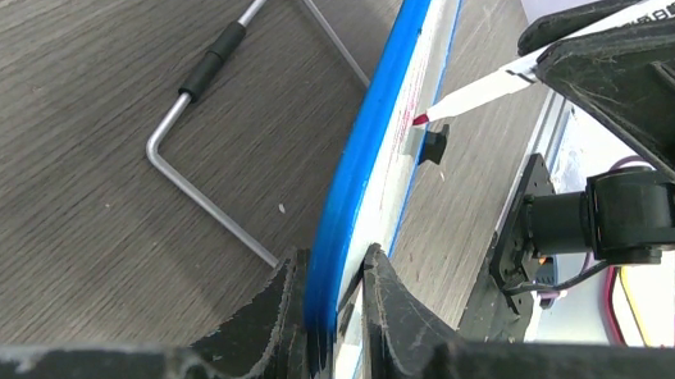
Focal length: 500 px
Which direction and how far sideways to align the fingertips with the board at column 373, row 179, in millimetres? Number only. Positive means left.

-10

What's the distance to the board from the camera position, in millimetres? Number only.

111

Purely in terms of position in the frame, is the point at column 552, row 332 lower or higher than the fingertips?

lower

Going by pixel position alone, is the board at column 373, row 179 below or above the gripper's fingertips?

above

